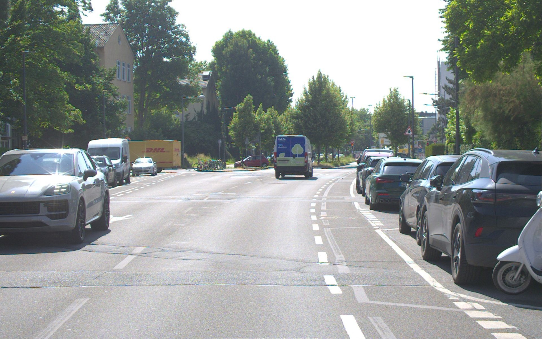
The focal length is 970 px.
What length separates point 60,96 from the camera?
5930 centimetres

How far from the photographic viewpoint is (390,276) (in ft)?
39.9

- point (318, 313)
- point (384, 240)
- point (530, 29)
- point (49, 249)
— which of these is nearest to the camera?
point (318, 313)

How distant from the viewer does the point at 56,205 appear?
1665cm

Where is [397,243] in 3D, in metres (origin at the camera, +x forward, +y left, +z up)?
(16.59, -2.20, -1.32)

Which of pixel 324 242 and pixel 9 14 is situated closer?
pixel 324 242

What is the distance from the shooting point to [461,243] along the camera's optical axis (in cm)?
1169

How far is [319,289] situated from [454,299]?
5.18 feet

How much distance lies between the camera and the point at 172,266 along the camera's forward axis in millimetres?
13212

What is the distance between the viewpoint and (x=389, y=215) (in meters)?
24.0

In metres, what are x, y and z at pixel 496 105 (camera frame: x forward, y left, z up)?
(29.43, -6.90, 1.83)

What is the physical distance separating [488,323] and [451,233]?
375 cm

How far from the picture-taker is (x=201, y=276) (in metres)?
12.2

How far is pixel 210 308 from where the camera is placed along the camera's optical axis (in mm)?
9697

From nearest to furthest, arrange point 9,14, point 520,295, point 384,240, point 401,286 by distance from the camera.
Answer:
point 520,295 → point 401,286 → point 384,240 → point 9,14

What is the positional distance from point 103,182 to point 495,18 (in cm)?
1003

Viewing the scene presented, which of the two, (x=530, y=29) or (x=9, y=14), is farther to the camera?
(x=9, y=14)

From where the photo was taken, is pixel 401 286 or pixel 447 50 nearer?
pixel 401 286

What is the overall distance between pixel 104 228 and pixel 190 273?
312 inches

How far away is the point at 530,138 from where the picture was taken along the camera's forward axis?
29.8 meters

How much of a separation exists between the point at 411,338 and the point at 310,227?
12088 mm

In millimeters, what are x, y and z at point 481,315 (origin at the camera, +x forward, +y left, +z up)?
(9273, -2036, -1419)

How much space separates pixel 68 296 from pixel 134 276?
6.13ft
